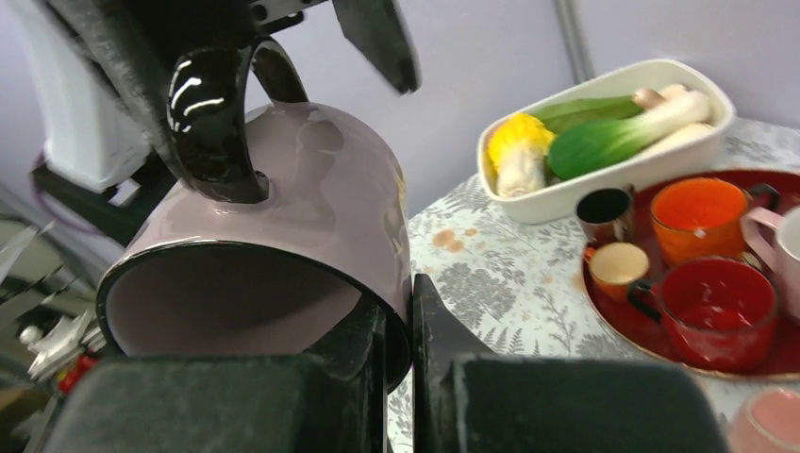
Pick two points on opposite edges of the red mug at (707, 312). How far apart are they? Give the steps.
Physical size ≈ 10.0 cm
Edges: (672, 344), (755, 270)
Size in the image = √((755 − 672)² + (344 − 270)²) = 111 px
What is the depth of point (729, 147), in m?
0.60
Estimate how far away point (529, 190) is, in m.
0.63
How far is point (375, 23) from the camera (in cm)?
11.3
